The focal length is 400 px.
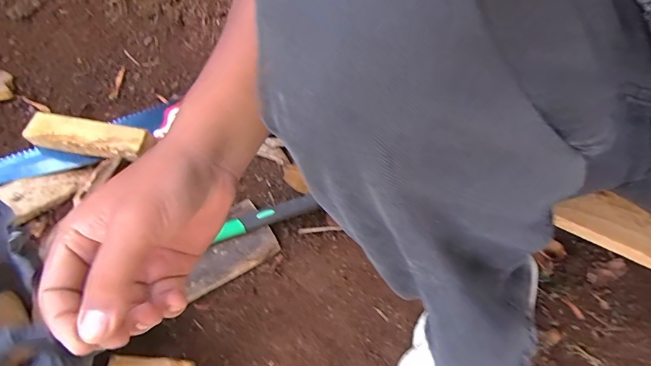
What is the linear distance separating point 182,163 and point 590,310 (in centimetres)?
54.3

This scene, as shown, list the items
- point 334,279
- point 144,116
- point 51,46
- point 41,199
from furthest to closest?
point 51,46
point 144,116
point 41,199
point 334,279

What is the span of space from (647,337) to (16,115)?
3.244 feet

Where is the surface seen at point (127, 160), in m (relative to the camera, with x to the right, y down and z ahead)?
(-0.289, -0.033, 0.577)

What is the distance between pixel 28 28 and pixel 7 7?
64 millimetres

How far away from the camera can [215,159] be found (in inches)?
10.20

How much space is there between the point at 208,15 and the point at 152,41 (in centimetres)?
11.5

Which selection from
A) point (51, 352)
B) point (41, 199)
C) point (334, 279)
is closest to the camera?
point (51, 352)

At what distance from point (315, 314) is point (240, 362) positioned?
10.4 centimetres

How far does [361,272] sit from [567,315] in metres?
0.269

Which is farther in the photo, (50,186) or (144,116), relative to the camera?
(144,116)

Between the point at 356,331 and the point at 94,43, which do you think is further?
the point at 94,43

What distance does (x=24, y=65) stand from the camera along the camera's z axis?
2.327 ft

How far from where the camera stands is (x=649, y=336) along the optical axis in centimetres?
49.9

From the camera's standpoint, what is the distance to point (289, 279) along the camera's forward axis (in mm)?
521

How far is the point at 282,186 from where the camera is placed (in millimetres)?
578

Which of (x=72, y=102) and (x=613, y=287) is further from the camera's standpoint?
(x=72, y=102)

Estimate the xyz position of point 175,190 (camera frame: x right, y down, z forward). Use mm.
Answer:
(-86, 4, 227)

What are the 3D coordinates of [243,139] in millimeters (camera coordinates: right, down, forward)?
(-58, -31, 277)

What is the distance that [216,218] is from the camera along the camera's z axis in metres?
0.273

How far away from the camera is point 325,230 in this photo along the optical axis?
0.556 meters

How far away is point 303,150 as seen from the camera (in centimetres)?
17.3

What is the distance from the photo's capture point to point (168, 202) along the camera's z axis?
0.222 m
